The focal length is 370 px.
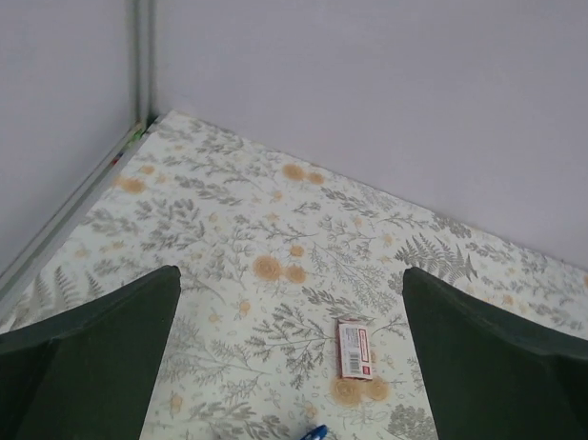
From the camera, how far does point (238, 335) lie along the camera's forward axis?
0.44 metres

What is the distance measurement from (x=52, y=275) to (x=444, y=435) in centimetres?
44.5

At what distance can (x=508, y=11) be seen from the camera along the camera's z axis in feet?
1.42

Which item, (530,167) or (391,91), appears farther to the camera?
(530,167)

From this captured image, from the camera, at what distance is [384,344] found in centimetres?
48.5

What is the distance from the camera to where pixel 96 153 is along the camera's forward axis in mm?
550

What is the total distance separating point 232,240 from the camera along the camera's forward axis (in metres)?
0.52

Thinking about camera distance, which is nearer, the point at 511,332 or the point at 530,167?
the point at 511,332

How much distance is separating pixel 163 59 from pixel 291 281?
0.40 meters

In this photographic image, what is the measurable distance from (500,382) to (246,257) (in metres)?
0.44

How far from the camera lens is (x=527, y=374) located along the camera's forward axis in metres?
0.07

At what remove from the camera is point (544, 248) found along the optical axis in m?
0.70

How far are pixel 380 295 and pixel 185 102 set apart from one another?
45.0 cm

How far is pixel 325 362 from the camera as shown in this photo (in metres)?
0.45

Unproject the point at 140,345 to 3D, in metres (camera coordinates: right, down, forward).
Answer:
(-0.047, 0.039, 0.113)

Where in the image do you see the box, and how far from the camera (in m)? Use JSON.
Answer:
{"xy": [354, 348], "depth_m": 0.450}

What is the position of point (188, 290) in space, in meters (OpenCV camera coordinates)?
(-0.130, 0.086, 0.454)

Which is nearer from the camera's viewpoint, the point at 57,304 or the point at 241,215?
the point at 57,304
